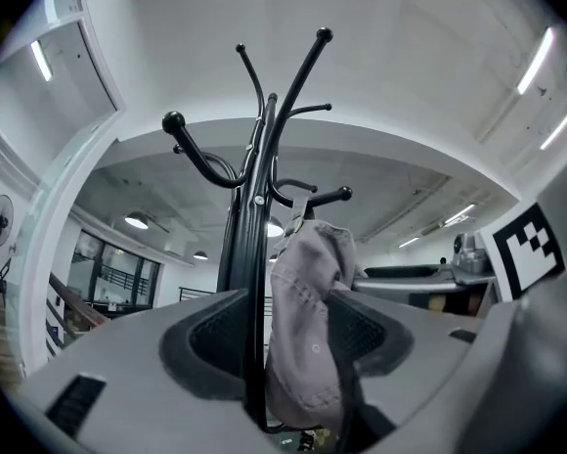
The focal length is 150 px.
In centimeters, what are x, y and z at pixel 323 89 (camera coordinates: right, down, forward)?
(28.4, -100.9, 81.4)

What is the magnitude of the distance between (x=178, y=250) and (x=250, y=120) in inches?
166.33

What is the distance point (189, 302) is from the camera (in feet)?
0.22

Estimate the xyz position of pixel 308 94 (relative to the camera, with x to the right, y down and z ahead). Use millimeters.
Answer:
(169, -930, 808)

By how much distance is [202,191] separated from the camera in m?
3.07

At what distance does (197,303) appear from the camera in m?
0.07

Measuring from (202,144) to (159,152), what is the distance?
411 millimetres

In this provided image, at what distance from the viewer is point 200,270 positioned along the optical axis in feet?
18.89

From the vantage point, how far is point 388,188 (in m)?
2.87

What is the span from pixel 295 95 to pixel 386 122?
3.628ft

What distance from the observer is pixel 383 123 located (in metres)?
0.77

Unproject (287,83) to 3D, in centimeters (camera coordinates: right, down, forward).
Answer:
(2.4, -108.1, 83.8)

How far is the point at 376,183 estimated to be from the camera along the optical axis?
9.109 feet

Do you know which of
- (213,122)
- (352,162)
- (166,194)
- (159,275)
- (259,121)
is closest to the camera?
(259,121)

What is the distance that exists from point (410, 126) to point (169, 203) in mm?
4896

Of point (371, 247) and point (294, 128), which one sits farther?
point (371, 247)

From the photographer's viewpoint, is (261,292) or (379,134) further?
(379,134)

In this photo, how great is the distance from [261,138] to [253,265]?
0.20 metres

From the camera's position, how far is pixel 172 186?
2.86 m

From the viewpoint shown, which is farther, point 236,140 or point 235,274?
point 236,140

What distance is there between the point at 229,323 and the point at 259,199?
12.9cm

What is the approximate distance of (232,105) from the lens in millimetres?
794

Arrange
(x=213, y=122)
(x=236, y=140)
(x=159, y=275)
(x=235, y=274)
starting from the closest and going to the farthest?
(x=235, y=274) → (x=213, y=122) → (x=236, y=140) → (x=159, y=275)
